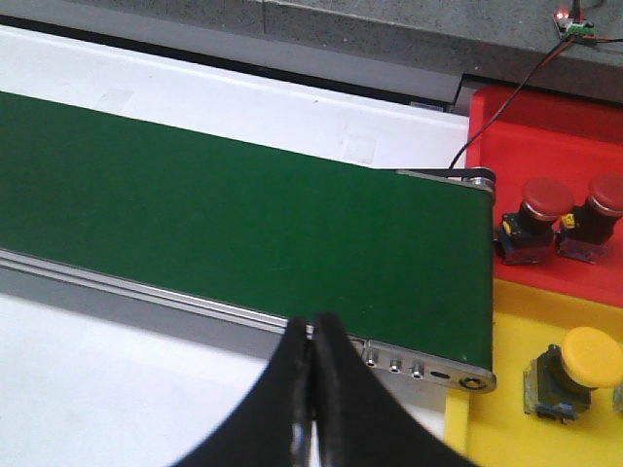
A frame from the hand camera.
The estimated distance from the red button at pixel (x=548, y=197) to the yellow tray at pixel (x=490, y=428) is 17.2 centimeters.
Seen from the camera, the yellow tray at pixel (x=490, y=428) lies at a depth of 33.0 centimeters.
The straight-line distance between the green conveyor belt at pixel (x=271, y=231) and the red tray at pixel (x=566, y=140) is 36.2 centimeters.
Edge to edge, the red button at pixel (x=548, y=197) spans 3.5 centimeters.
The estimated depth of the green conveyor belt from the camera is 34.4 centimeters.
